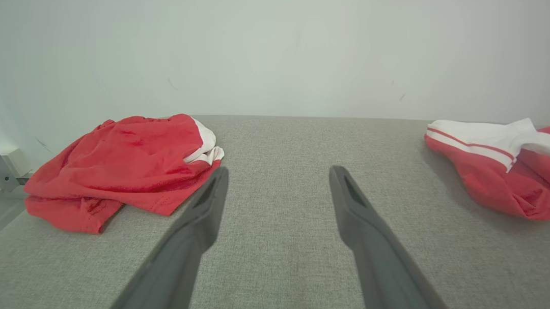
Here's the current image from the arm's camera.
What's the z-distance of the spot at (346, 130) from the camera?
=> ~41.3 cm
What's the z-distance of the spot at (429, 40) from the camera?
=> ~57.0 cm
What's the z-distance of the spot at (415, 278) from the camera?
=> ~6.0 cm
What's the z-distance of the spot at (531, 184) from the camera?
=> ~22.0 cm
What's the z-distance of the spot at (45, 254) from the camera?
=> ~22.0 cm
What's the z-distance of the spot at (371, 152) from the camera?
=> ~34.3 cm
